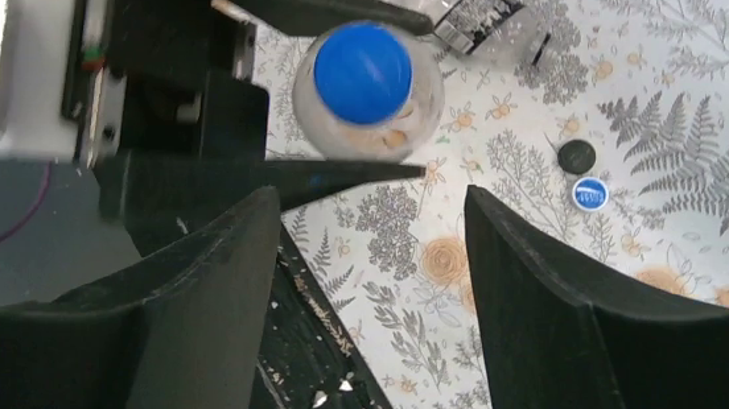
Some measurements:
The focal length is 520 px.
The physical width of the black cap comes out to 3cm.
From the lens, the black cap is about 44cm away.
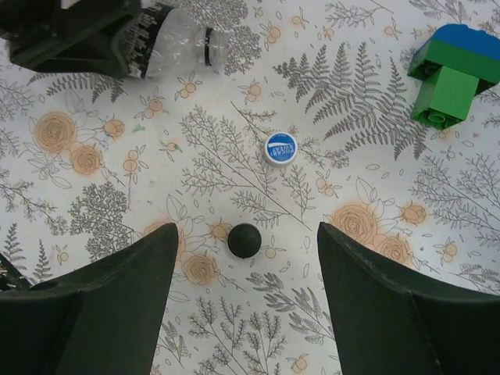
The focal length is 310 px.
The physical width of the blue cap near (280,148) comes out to 3cm.
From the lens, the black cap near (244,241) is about 26cm away.
